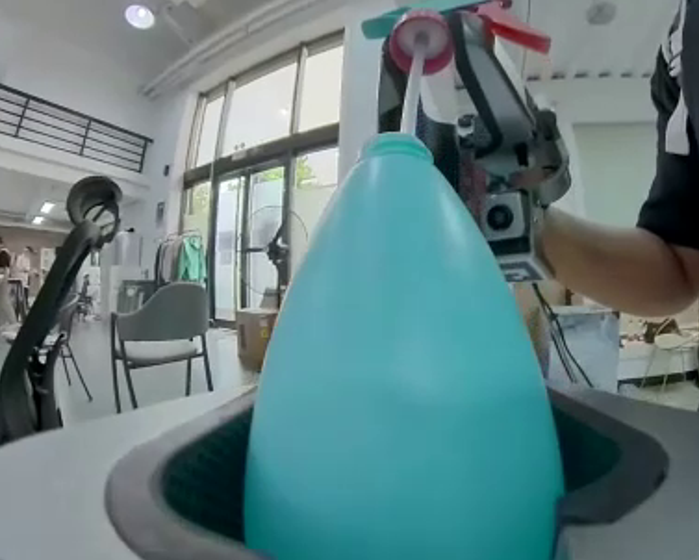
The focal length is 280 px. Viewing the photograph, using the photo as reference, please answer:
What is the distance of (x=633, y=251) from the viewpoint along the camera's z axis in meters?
0.199

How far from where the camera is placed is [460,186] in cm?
15.3

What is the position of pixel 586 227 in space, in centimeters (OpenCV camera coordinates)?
(23.8, -5.0, 21.9)

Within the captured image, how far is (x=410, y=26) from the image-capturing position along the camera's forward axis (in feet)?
0.345

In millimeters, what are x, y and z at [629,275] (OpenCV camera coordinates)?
(283, 3, 202)

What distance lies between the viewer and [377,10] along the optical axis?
182.3 centimetres

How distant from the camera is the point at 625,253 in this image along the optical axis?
0.202m

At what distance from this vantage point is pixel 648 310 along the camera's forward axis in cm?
20.8

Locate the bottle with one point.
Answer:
[401,407]

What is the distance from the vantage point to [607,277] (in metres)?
0.215

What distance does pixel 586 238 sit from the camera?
21.5 centimetres
